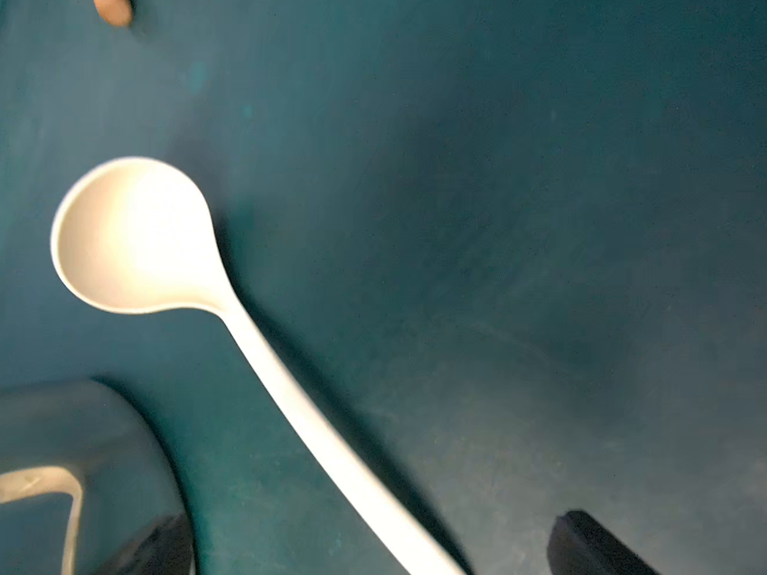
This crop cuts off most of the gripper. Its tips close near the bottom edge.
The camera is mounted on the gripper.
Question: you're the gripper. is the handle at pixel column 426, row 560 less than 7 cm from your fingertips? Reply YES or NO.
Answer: NO.

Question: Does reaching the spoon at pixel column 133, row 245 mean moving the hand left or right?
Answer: Left.

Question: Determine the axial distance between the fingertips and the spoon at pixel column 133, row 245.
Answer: Roughly 16 cm.

